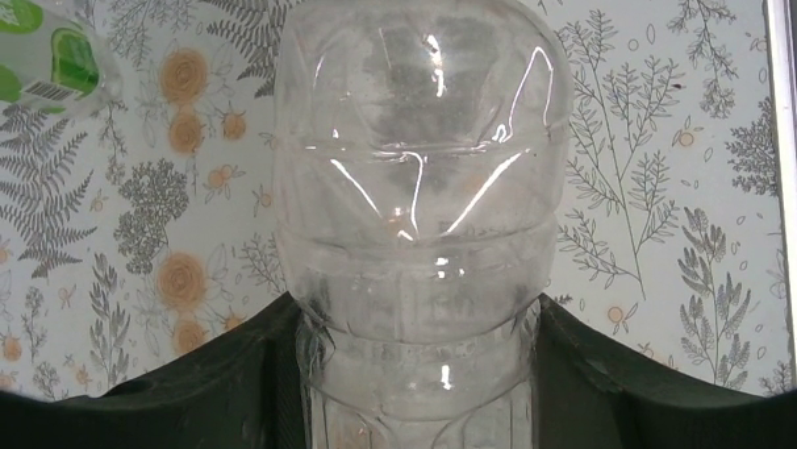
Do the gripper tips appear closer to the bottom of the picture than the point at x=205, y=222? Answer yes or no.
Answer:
yes
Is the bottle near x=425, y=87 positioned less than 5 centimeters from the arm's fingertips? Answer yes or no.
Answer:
no
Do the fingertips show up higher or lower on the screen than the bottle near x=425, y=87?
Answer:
lower
